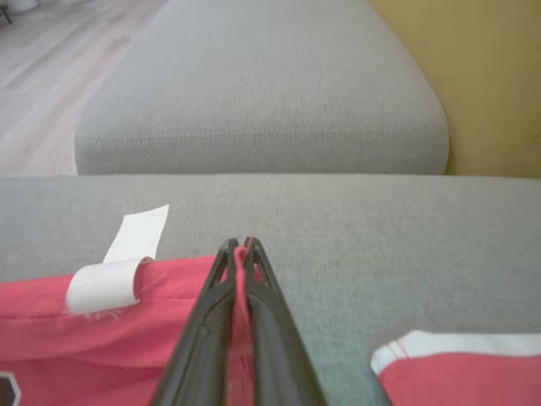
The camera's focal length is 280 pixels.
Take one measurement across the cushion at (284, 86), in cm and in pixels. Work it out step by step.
Actual size ≈ 49.8 cm
Edges: (101, 87), (429, 86)
Size in pixels = √((429 − 101)² + (87 − 86)²) = 328 px
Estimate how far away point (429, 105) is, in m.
0.37
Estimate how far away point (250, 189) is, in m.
0.25
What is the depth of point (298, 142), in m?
0.36
